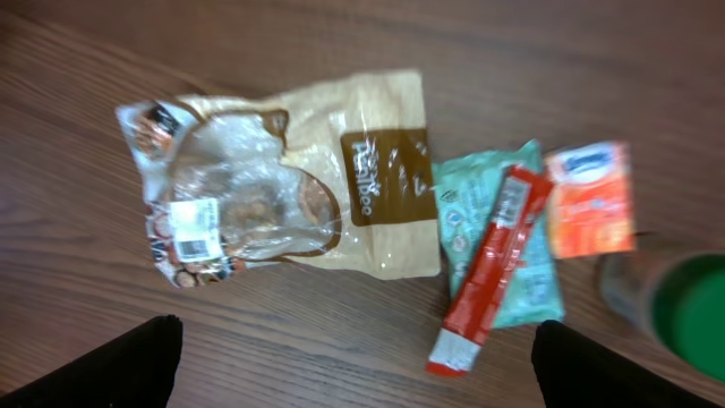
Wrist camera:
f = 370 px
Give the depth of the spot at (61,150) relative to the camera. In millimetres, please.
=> About 320 mm from the camera.
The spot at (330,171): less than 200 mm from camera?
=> No.
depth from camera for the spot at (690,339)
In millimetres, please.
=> The depth is 194 mm.
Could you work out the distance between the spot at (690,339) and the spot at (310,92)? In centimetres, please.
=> I'd say 27.7 cm.
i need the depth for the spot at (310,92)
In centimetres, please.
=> 27.8 cm, roughly.
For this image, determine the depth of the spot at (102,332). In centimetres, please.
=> I'd estimate 33.6 cm.
